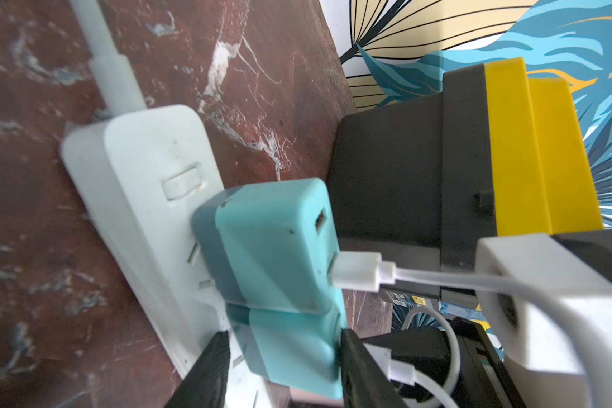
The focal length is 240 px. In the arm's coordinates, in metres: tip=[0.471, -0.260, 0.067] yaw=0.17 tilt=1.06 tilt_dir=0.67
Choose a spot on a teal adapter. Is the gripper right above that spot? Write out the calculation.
Teal adapter: at (296, 361)
Going straight down, the gripper lands at: (282, 339)
Offset right in the image: about -0.001 m
Offset up in the image: about -0.006 m
Image right, in the arm's axes = (cos(yaw), sin(yaw)) = (cos(0.17), sin(0.17)) = (0.986, 0.169)
Image up, in the arm's axes = (-sin(yaw), cos(yaw)) = (-0.169, 0.986)
Move = offset right * image right + offset up * image up = -0.001 * (0.986, 0.169) + (-0.006) * (-0.169, 0.986) = (0.000, -0.006) m
Goal = tip + move = (0.471, -0.260) + (0.000, -0.006) = (0.471, -0.266) m
Distance to move = sqrt(0.000^2 + (-0.006)^2) = 0.006 m
Lined up (within 0.02 m)? 0.006 < 0.02, so yes
